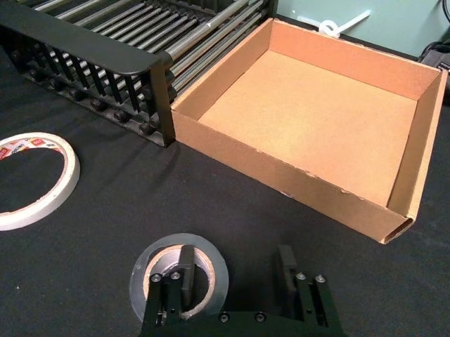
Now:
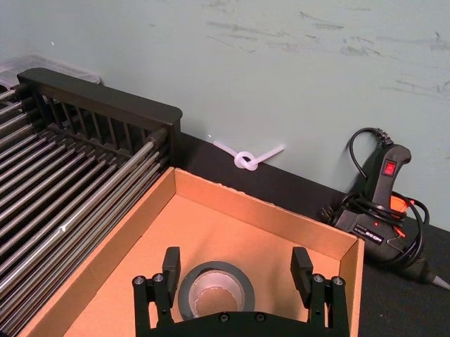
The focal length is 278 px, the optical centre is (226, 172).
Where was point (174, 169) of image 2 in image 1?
[272, 20]
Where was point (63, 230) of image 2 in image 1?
[209, 26]
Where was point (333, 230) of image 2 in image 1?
[418, 65]
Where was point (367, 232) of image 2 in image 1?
[449, 69]
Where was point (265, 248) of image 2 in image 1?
[349, 88]
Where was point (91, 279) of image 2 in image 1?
[217, 83]
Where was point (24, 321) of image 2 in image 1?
[182, 90]
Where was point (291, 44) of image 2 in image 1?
out of view
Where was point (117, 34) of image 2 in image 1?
out of view
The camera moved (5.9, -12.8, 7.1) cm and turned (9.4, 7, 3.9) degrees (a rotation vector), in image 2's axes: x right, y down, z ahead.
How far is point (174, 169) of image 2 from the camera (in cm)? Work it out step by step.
Match in image 1: (272, 20)
Lens distortion: small
Corrected for the turn = (272, 20) rotated by (-9.4, -7, -3.9) degrees = (227, 75)
Disparity in y = 75 - 169 = -94 px
Pixels from centre = 75 - 172 = -97 px
Depth = (focal length * move down - pixels from centre * move ahead) / disparity = (278 * (-12.8) - (-97) * 7.1) / (-94) = (-3558.4 - (-688.7)) / (-94) = -2869.7 / (-94) = 30.5 cm
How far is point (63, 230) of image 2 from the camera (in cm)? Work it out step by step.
Match in image 1: (209, 26)
Lens distortion: small
Corrected for the turn = (209, 26) rotated by (-9.4, -7, -3.9) degrees = (169, 81)
Disparity in y = 81 - 230 = -149 px
Pixels from centre = 81 - 172 = -91 px
Depth = (focal length * move down - pixels from centre * move ahead) / disparity = (278 * (-12.8) - (-91) * 7.1) / (-149) = (-3558.4 - (-646.1)) / (-149) = -2912.3 / (-149) = 19.5 cm
